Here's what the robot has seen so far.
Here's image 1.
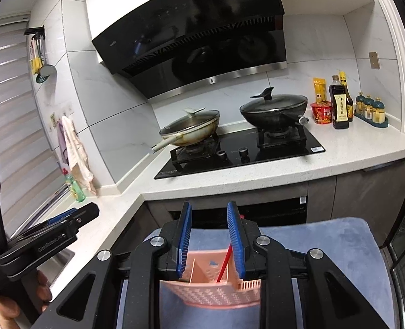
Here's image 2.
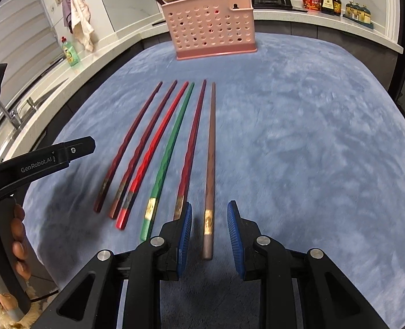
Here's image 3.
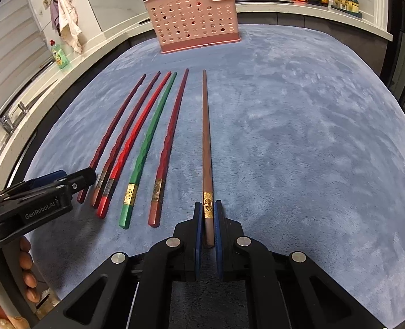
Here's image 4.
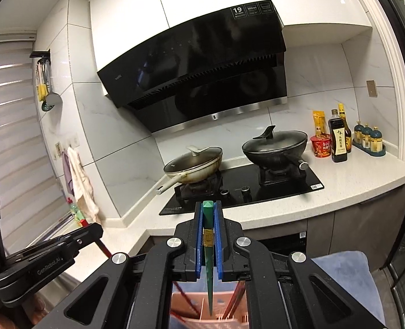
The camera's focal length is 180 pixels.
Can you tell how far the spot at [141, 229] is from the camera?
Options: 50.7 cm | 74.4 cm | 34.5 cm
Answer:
74.4 cm
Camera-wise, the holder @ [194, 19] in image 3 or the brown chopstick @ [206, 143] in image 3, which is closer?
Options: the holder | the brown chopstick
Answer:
the brown chopstick
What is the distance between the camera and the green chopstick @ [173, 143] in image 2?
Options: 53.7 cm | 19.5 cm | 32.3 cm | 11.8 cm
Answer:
19.5 cm
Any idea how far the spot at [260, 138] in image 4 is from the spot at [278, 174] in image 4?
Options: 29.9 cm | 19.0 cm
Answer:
19.0 cm
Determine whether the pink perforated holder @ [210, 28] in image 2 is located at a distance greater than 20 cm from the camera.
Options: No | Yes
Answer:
Yes
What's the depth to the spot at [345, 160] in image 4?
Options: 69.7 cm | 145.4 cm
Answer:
69.7 cm
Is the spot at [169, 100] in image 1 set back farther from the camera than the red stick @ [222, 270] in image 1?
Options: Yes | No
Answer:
Yes
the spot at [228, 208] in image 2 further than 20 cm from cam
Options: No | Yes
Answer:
No
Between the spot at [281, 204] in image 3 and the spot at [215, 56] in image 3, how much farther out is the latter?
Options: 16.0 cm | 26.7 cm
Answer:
16.0 cm
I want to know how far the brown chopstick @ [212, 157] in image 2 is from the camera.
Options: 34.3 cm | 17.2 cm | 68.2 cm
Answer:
17.2 cm
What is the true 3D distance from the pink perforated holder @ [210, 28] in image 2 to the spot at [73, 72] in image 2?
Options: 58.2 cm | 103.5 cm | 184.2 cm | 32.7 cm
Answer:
58.2 cm
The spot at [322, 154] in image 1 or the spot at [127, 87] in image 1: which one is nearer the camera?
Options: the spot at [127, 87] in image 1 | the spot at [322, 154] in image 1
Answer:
the spot at [322, 154] in image 1
